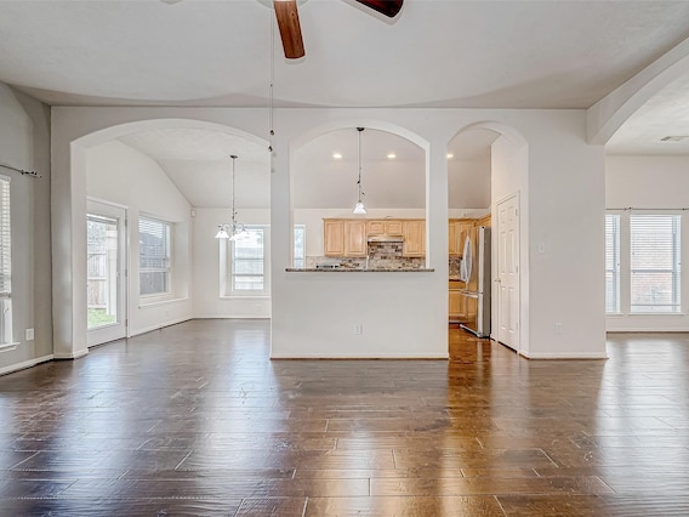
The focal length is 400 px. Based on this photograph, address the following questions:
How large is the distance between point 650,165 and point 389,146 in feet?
14.5

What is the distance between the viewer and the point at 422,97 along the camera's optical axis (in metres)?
4.21

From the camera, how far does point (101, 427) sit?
8.76 ft

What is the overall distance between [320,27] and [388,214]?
5.64 meters

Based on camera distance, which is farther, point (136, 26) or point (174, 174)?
point (174, 174)

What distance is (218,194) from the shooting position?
805 centimetres

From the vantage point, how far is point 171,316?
764 cm

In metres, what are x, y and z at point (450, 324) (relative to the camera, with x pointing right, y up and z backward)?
(2.04, -1.27, -7.52)

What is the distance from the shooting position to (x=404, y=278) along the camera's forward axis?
178 inches

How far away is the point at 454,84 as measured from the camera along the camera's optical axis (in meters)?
3.89

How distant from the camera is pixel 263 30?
10.1 ft

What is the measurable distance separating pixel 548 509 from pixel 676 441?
127 centimetres

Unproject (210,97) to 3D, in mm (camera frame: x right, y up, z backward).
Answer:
(-1428, 1721, -4304)

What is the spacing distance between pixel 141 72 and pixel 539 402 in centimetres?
450

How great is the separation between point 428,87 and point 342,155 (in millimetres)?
3066

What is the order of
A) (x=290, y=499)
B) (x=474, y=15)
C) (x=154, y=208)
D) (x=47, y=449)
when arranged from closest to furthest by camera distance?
(x=290, y=499), (x=47, y=449), (x=474, y=15), (x=154, y=208)

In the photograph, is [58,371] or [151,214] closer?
[58,371]

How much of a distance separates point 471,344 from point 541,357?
1.15 meters

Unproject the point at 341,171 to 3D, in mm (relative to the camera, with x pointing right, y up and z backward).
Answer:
(-47, 1628, -7438)

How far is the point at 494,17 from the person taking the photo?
2815mm

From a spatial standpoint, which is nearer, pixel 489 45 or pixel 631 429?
pixel 631 429

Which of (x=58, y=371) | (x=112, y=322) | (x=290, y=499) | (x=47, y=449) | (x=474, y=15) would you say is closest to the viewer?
(x=290, y=499)

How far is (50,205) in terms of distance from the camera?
4.65 m
